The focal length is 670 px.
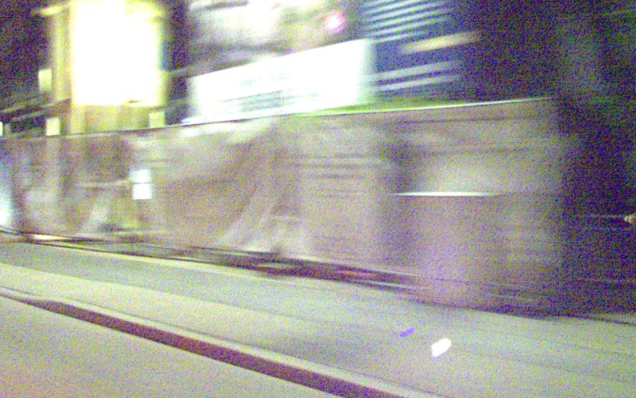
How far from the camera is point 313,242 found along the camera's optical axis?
8.16 metres

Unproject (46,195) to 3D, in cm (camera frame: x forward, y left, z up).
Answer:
(1216, 487, 8)

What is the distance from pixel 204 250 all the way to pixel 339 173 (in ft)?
8.98

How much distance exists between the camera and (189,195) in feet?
31.5

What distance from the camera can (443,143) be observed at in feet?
22.2

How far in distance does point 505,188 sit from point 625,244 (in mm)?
2741

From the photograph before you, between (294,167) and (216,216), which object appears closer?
(294,167)

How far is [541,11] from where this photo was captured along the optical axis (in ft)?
44.5

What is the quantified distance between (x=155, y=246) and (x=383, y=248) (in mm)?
4459

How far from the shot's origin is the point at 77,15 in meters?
12.8

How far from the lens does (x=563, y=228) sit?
6.49m

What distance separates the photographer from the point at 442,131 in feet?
22.1

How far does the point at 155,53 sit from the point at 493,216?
9248mm

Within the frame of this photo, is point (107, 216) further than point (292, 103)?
Yes

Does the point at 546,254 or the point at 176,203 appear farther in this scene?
the point at 176,203

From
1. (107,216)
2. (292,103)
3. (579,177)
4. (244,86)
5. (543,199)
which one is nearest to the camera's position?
(543,199)

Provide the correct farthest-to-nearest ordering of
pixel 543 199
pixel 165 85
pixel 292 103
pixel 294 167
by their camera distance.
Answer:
pixel 165 85 > pixel 292 103 > pixel 294 167 > pixel 543 199

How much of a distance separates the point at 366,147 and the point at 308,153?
98cm

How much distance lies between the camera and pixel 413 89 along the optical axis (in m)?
7.70

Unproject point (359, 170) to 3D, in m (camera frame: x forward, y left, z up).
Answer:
(7.63, -0.48, 0.32)

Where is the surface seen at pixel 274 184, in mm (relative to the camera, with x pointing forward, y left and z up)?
(8535, 553, 186)

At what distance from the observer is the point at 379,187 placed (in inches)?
293

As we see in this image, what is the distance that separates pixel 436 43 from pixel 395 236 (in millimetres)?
2178
